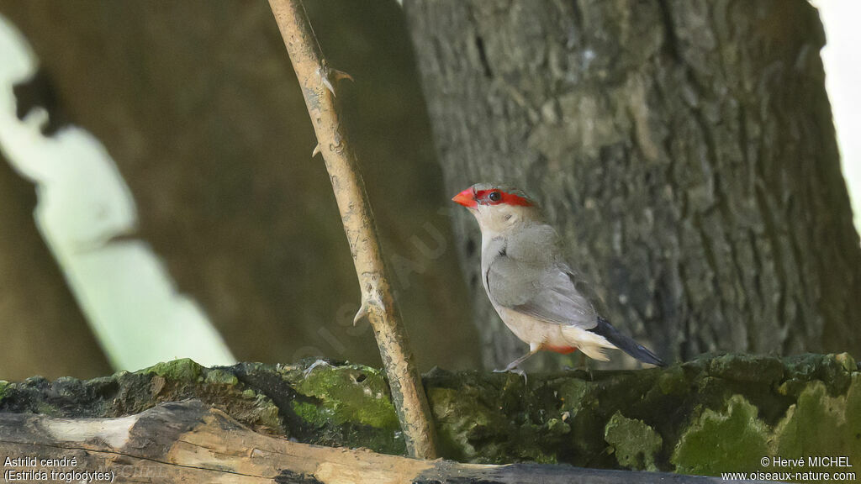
How far away does the bird sit from the point where this was shot? No need to be exact. about 43 centimeters
